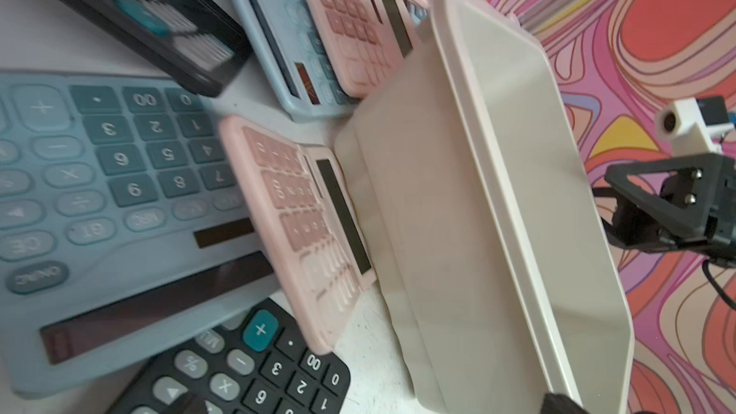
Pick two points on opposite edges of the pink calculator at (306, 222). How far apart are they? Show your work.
Real size ≈ 11.2 cm
Endpoints: (272, 132), (345, 324)
Apparent size = √((345 - 272)² + (324 - 132)²) = 205 px
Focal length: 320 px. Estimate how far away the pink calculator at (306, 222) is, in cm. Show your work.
Depth = focal length × real size / apparent size = 320 × 11.2 / 205 = 17.5 cm
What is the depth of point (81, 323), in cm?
13.6
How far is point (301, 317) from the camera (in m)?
0.145
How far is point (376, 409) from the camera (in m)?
0.264
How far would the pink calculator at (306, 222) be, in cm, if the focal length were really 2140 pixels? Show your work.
Depth = focal length × real size / apparent size = 2140 × 11.2 / 205 = 116.9 cm
